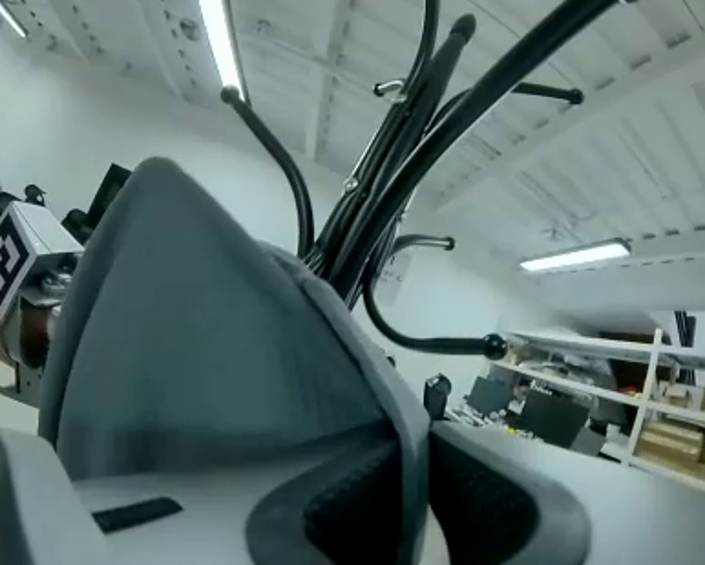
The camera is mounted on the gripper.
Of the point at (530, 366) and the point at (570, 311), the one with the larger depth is the point at (570, 311).
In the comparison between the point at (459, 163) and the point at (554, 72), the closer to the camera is the point at (554, 72).
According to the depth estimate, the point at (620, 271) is 7.0 feet from the camera.
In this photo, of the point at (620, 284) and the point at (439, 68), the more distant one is the point at (620, 284).
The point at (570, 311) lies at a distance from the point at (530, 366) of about 4.2 feet.
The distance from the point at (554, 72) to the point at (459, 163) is 3.9 feet.
